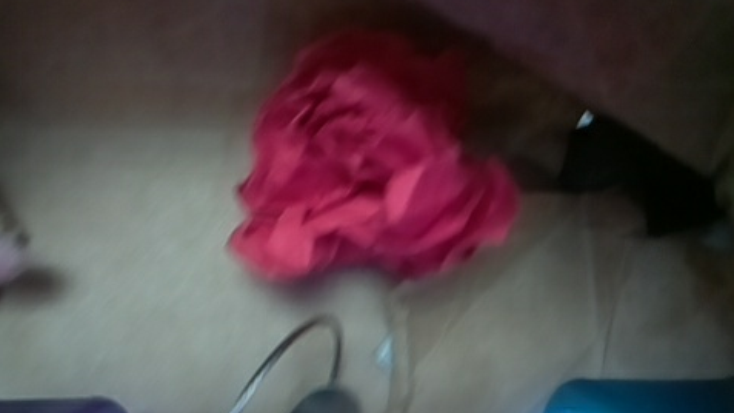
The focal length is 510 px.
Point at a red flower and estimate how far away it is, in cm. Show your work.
Pixel: (363, 177)
Endpoints: (372, 32), (375, 263)
Size in pixels = sqrt((375 - 372)^2 + (263 - 32)^2) = 231 px
True size: about 4.6 cm
Depth = focal length * true size / size in pixels = 510 * 4.6 / 231 = 10.2 cm
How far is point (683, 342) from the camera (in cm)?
11.2
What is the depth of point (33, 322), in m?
0.117
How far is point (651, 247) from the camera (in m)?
0.113
